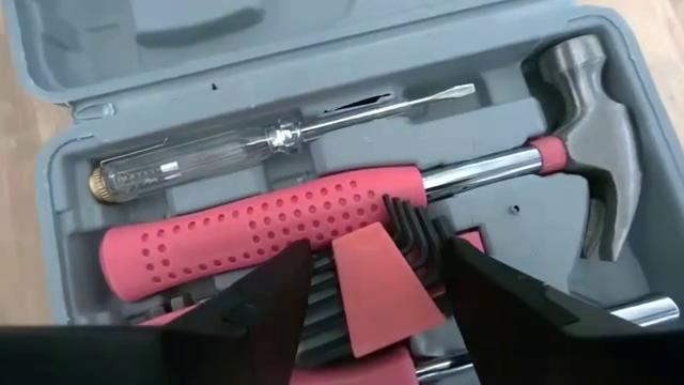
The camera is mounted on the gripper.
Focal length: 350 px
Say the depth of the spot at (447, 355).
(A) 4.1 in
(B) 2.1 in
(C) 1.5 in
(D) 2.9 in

(A) 4.1 in

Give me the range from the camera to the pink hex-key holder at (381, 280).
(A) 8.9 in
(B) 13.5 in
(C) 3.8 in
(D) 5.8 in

(C) 3.8 in

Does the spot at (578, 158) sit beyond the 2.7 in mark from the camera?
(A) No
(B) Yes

(B) Yes

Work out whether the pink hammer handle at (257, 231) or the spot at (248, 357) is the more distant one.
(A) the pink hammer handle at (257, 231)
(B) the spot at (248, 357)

(A) the pink hammer handle at (257, 231)

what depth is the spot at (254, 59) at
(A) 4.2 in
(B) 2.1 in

(A) 4.2 in

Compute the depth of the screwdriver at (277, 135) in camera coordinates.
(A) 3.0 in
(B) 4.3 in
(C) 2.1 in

(B) 4.3 in

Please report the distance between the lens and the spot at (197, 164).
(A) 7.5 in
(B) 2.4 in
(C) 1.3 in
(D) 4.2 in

(D) 4.2 in

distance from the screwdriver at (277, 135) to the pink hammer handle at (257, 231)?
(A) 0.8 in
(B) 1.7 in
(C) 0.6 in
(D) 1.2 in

(D) 1.2 in

